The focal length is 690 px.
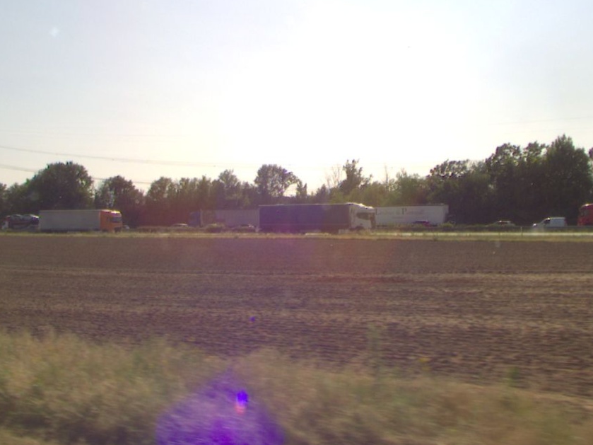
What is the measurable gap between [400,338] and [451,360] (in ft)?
6.53

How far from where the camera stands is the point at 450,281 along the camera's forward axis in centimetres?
2222

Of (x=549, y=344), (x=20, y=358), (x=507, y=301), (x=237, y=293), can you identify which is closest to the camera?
(x=20, y=358)

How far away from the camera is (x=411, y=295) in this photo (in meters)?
17.4

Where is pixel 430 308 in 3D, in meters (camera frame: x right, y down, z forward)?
(2.78, 1.72, 14.63)

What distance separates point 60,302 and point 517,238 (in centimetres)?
6168

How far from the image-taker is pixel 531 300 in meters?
15.6

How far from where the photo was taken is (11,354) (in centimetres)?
756

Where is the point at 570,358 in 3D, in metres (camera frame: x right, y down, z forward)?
(3.63, 1.74, 9.38)

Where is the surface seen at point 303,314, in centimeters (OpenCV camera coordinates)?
(14, 179, 1406)

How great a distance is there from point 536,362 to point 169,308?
368 inches

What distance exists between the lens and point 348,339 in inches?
434

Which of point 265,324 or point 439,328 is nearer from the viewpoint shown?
point 439,328

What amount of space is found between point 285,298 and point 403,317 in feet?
15.7

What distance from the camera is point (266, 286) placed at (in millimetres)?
21598

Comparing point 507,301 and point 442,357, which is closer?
point 442,357

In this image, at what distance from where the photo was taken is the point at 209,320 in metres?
13.6

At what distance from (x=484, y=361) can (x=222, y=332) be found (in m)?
4.74

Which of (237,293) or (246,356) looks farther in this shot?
(237,293)

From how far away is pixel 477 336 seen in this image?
1104cm

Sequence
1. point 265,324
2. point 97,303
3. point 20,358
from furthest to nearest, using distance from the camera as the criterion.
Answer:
point 97,303
point 265,324
point 20,358

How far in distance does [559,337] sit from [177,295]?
1108cm

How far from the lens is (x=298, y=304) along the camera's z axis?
16.0m
